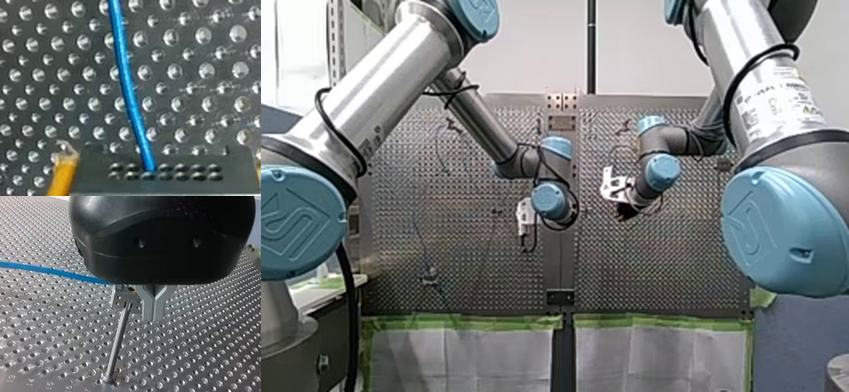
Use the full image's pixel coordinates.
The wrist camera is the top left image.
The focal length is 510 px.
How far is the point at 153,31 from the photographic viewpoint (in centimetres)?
30.1

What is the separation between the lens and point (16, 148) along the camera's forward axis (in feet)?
1.246

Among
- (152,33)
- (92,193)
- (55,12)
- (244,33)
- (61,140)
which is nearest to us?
(92,193)

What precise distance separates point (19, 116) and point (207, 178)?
271 mm

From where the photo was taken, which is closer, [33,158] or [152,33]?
[152,33]

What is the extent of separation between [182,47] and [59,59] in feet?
0.286

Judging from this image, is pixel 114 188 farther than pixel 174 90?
No

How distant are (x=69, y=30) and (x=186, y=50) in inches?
3.14

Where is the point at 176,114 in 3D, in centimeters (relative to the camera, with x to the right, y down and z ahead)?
(2.7, 1.0, 31.0)

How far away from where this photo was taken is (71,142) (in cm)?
35.4

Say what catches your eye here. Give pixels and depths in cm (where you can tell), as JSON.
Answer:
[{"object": "cable", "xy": [121, 52]}, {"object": "grey perforated metal connector", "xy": [162, 186], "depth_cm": 11.2}]

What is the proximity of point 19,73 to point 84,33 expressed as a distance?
0.062 meters

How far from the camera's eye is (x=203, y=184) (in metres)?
0.112

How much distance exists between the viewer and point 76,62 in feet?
1.099

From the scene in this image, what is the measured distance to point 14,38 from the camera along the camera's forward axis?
35.1cm

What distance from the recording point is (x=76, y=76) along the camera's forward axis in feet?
1.102

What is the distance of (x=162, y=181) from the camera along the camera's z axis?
0.374 ft

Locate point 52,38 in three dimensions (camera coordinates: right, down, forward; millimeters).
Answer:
(-49, -37, 336)
